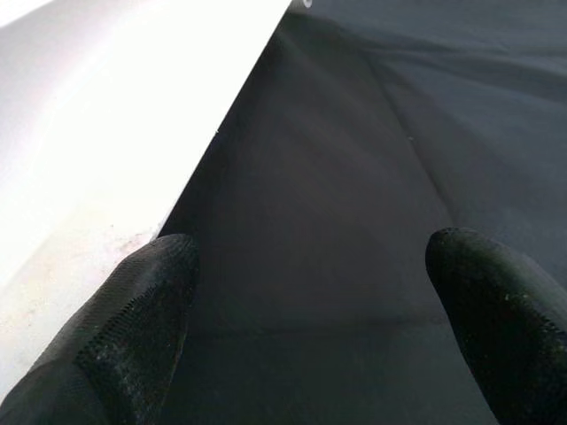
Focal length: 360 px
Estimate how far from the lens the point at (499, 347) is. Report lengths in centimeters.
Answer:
Maybe 6.9 centimeters.
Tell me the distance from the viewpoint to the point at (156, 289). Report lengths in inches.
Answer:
About 2.8 inches from the camera.
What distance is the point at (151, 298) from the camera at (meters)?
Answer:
Roughly 0.069 meters from the viewpoint.
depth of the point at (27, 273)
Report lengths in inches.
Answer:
4.5 inches.
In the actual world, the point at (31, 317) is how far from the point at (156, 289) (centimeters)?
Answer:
~6.3 centimeters
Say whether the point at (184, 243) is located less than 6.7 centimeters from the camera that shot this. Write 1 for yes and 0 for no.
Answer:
0
